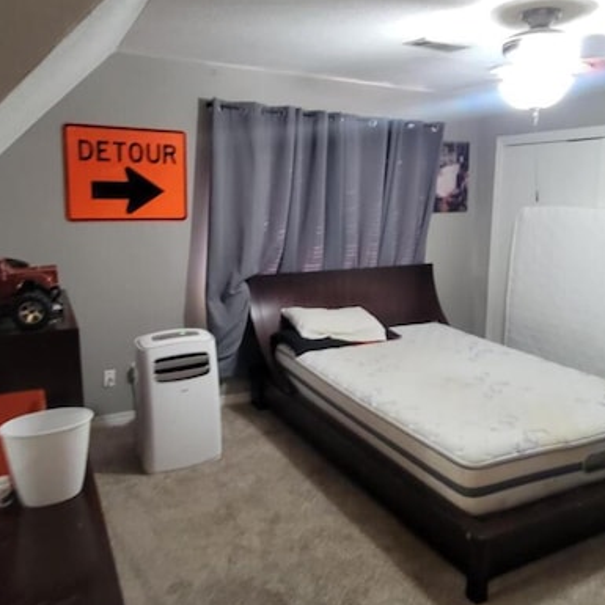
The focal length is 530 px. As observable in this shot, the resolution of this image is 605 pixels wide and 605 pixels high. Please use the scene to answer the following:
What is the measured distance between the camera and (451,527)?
2.08 meters

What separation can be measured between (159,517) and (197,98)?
2445mm

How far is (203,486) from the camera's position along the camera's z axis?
284cm

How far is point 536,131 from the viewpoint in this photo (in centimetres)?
392

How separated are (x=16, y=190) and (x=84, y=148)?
0.44 metres

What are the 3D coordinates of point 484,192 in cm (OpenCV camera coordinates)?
(155, -94, 443)

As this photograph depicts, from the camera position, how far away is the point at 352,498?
269cm

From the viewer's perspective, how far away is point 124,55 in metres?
3.17

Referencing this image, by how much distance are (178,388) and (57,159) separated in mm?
1509

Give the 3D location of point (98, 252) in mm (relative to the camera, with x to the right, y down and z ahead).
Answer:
(-1247, -319, 3335)

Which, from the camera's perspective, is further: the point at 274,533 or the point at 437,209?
the point at 437,209

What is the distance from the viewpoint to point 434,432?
227cm

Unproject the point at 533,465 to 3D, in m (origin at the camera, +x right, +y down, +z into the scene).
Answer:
(0.93, 0.65, 2.16)

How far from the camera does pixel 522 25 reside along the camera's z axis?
2312 millimetres

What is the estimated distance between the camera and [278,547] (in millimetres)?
2351

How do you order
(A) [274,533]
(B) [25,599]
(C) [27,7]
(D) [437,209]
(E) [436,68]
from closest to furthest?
(B) [25,599]
(C) [27,7]
(A) [274,533]
(E) [436,68]
(D) [437,209]

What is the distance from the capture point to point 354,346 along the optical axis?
347 cm

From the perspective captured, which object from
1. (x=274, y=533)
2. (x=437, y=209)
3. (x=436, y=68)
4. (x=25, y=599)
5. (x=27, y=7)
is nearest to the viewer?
(x=25, y=599)

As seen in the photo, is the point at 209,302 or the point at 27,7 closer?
the point at 27,7

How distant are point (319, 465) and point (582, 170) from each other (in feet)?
8.70

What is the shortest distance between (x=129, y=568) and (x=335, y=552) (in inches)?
32.9

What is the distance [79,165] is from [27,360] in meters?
2.06

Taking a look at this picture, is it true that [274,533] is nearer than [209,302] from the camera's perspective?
Yes
